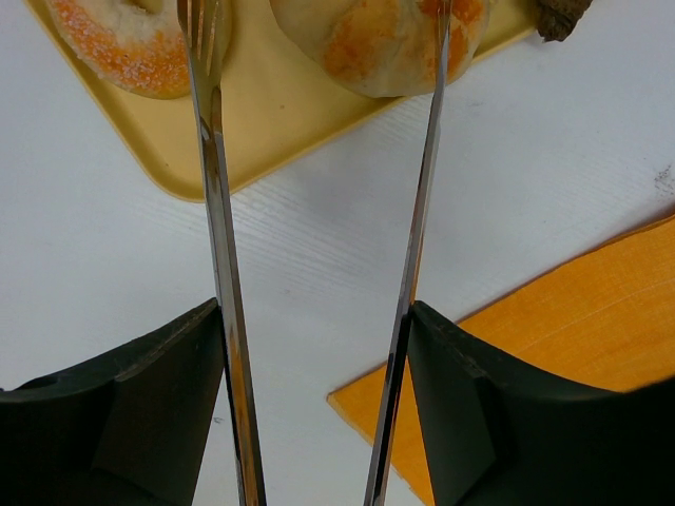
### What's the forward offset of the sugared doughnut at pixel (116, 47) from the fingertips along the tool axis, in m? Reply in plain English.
In the gripper's forward direction, the gap from the tips to the sugared doughnut at pixel (116, 47) measures 0.112 metres.

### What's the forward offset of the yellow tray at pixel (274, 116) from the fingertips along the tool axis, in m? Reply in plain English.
In the gripper's forward direction, the gap from the tips to the yellow tray at pixel (274, 116) measures 0.129 metres.

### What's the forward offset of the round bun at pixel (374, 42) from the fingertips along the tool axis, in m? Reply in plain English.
In the gripper's forward direction, the gap from the tips to the round bun at pixel (374, 42) measures 0.106 metres.

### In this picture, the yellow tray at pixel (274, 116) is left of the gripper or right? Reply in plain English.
To bring the tool in line with the yellow tray at pixel (274, 116), nudge it left.

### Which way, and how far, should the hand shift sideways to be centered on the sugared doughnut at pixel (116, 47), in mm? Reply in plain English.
The off-center distance of the sugared doughnut at pixel (116, 47) from the gripper centerline is 95 millimetres to the left.

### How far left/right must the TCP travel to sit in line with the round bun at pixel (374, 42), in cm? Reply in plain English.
The horizontal offset in the image from the tool tip to the round bun at pixel (374, 42) is 2.3 centimetres to the right.

